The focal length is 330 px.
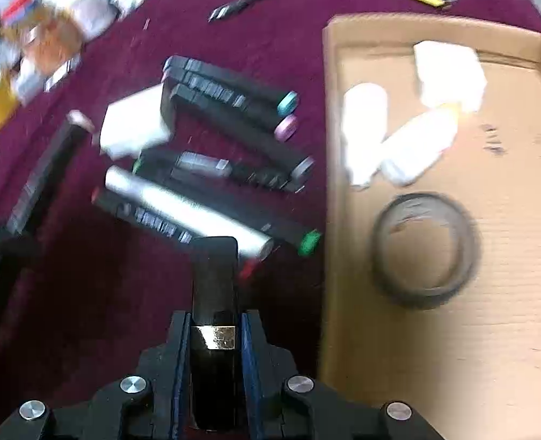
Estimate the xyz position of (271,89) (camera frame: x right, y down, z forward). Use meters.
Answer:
(0.004, -0.097, 0.234)

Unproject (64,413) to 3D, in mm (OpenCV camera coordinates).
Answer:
(-48, 47, 58)

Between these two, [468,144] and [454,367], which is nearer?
[454,367]

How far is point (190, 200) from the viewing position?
203 millimetres

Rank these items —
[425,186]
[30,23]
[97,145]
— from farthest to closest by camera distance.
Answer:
[30,23] > [97,145] > [425,186]

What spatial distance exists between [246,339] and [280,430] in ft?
0.12

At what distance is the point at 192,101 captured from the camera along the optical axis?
24.6 centimetres

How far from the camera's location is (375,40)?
0.23 m

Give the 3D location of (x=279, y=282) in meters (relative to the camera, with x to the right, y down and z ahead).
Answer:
(0.006, 0.034, 0.181)

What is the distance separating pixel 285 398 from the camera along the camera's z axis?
75mm

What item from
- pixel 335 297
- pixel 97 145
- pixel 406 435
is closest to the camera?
pixel 406 435

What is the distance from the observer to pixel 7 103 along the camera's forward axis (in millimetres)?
368

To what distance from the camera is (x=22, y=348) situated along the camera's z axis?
19.3cm

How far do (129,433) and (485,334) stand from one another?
164mm

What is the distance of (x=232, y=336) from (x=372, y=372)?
0.265 ft

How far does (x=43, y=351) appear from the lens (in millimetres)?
189

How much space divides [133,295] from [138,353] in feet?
0.13

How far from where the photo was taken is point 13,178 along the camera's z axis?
29.2cm

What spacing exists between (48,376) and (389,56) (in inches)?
14.33

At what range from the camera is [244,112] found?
22.7cm

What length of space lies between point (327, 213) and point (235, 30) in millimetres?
236

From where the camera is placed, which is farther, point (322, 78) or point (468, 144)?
point (322, 78)

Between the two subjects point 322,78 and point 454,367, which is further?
point 322,78
